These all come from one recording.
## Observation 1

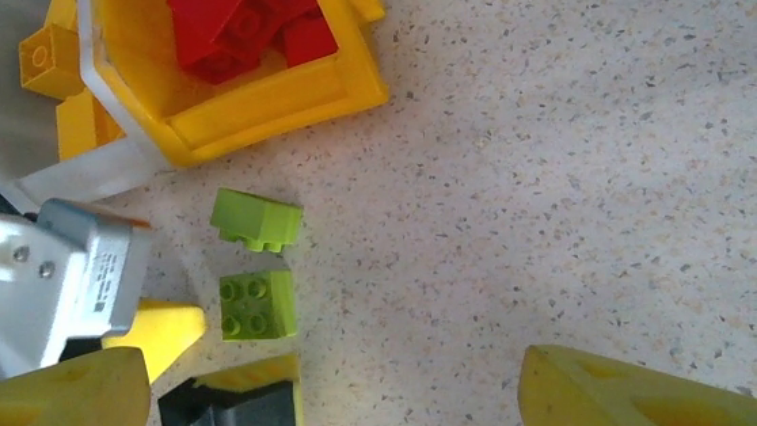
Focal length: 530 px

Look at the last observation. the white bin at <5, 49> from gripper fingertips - 0.332 m
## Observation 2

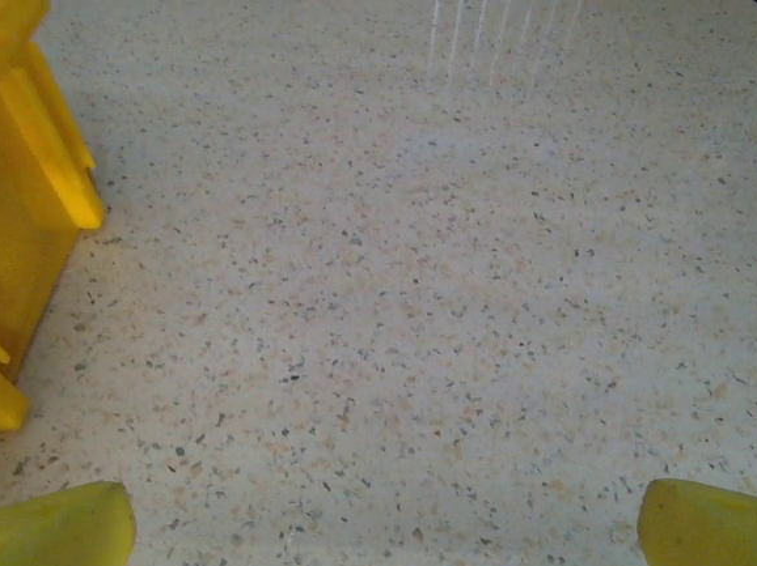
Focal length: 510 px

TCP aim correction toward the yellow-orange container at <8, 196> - 0.120 m to the left; 0.036 m up
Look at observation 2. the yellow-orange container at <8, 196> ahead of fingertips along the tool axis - 0.094 m
